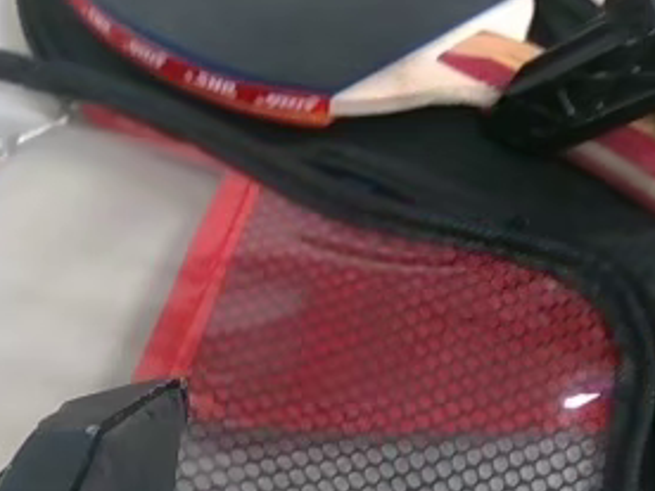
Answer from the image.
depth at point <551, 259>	0.23 meters
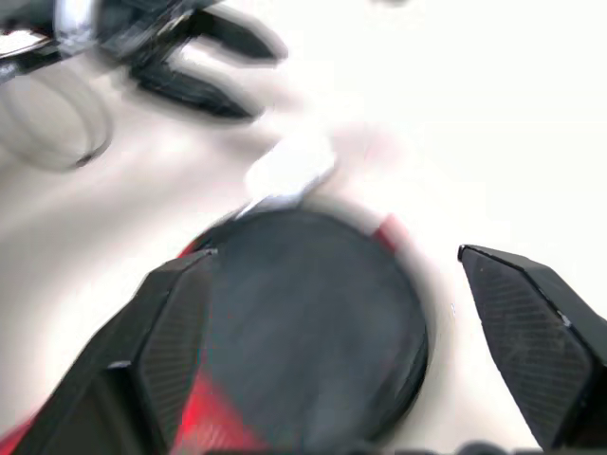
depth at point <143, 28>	0.23 meters
